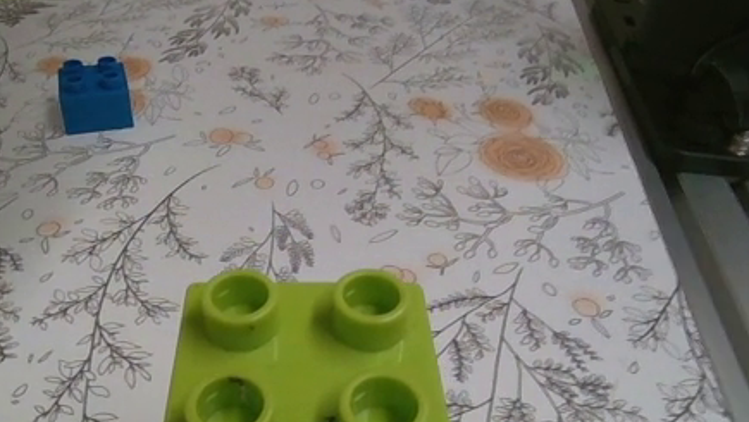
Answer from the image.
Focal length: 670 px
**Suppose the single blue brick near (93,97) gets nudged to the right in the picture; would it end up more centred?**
yes

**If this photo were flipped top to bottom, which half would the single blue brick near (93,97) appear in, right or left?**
left

